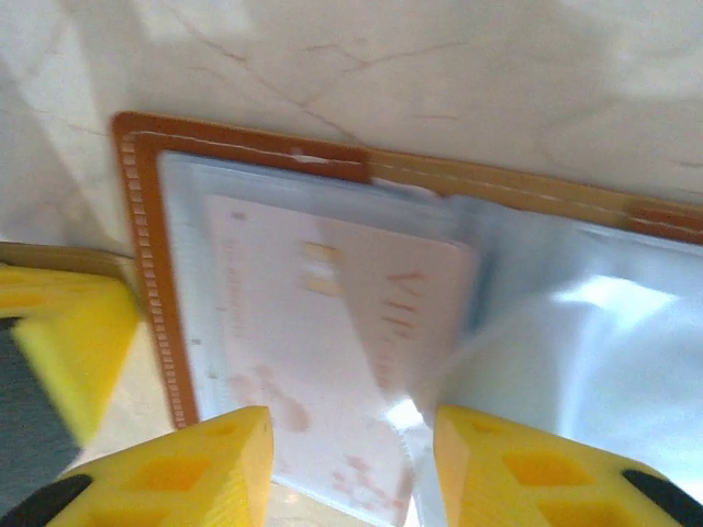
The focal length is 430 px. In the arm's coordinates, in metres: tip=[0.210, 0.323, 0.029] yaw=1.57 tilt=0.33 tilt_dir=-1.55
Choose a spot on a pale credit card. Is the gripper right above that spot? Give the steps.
Pale credit card: at (319, 329)
Spot straight below the gripper: (365, 398)
Offset right in the picture ~ -0.011 m
Offset up in the picture ~ 0.017 m
Picture right, in the arm's axes = (cos(yaw), sin(yaw)) = (cos(1.57), sin(1.57)) = (0.001, 1.000)
Picture up, in the arm's axes = (-sin(yaw), cos(yaw)) = (-1.000, 0.001)
Move = offset right * picture right + offset up * picture up = -0.011 * (0.001, 1.000) + 0.017 * (-1.000, 0.001) = (-0.017, -0.011) m
Goal = tip + move = (0.210, 0.323) + (-0.017, -0.011) = (0.193, 0.312) m
Length of the move = sqrt((-0.017)**2 + (-0.011)**2) = 0.02025 m
Lined up (within 0.02 m)? 0.02025 >= 0.02, so no
